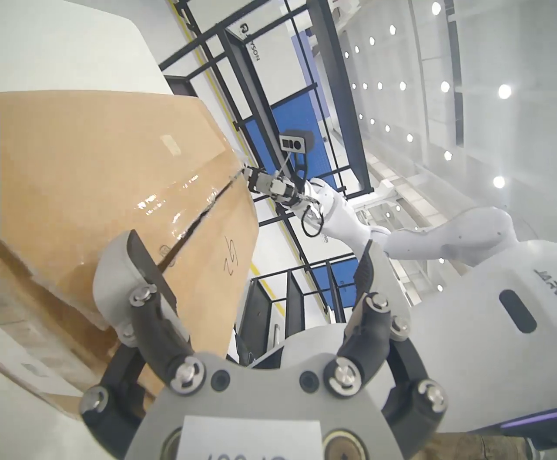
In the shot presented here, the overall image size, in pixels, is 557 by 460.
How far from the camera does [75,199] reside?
0.328ft

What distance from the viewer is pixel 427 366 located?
32.2 cm

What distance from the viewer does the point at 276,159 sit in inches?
37.61

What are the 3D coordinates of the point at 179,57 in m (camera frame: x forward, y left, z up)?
(0.726, 0.317, 0.642)

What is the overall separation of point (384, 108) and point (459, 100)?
1.632 meters

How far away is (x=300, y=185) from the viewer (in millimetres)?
458

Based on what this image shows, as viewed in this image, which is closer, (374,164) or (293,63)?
(293,63)

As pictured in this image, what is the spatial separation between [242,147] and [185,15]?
1.560m

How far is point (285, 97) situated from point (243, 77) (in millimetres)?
2149

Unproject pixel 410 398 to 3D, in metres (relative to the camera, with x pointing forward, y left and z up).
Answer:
(0.061, -0.045, -0.052)

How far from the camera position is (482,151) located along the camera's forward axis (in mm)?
3663

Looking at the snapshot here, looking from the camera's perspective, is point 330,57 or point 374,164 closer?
point 330,57

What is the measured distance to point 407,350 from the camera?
0.241ft

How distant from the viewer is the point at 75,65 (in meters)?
0.291

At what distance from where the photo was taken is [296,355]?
1.616 ft

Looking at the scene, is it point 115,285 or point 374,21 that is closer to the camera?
point 115,285

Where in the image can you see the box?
(109, 166)

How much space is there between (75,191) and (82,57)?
1.280ft
